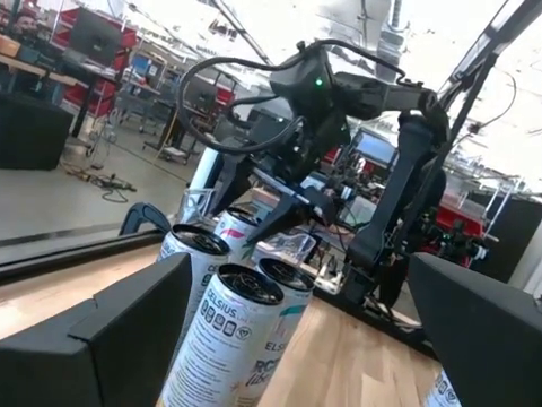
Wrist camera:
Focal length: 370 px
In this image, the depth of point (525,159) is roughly 392.3 cm.
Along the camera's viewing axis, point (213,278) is 26.9 cm out.
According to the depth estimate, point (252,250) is 46.8 cm from the camera.
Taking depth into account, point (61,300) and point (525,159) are 465.7 cm apart.
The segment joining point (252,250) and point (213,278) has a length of 20.0 cm.
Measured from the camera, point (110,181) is 387.7 cm away.
